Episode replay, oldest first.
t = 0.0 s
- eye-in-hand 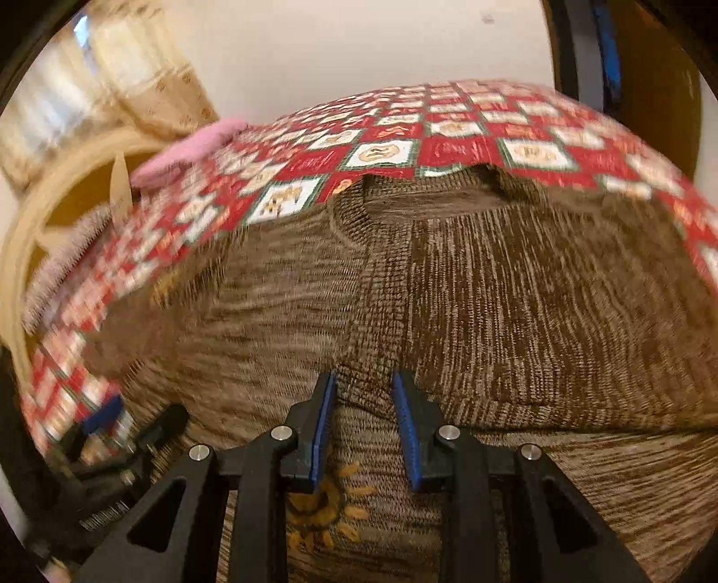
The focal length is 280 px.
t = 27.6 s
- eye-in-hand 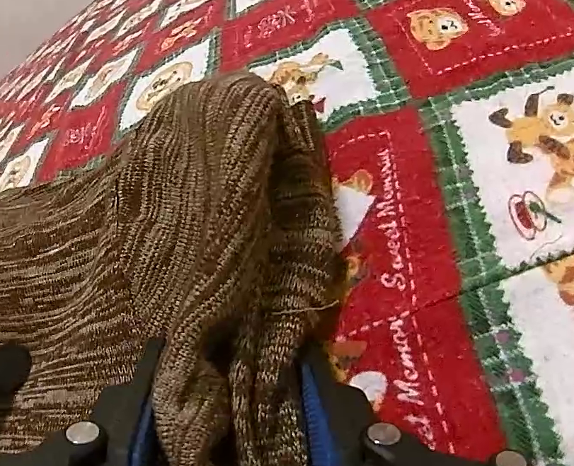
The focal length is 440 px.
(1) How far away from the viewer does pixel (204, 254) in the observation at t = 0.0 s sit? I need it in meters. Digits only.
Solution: 0.236
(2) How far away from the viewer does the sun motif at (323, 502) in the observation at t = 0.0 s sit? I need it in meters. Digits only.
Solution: 0.094
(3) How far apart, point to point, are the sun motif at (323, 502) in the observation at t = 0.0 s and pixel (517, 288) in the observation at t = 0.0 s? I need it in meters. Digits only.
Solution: 0.140
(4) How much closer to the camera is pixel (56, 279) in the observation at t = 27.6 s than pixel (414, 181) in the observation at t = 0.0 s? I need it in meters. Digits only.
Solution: 0.078
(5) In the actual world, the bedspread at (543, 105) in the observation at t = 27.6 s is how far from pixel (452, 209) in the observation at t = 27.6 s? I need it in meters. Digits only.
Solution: 0.057
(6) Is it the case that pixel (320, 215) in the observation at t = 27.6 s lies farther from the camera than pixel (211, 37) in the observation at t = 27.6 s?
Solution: nope
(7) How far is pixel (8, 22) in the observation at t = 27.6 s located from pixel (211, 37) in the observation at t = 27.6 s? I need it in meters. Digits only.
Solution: 2.008
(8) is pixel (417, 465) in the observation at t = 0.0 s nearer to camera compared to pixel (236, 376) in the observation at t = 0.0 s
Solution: yep
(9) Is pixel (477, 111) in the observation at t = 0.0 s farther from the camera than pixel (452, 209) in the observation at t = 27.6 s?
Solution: yep
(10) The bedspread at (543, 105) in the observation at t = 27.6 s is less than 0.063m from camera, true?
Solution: nope
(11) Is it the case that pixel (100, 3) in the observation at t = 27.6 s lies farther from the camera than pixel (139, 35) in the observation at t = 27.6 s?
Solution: yep
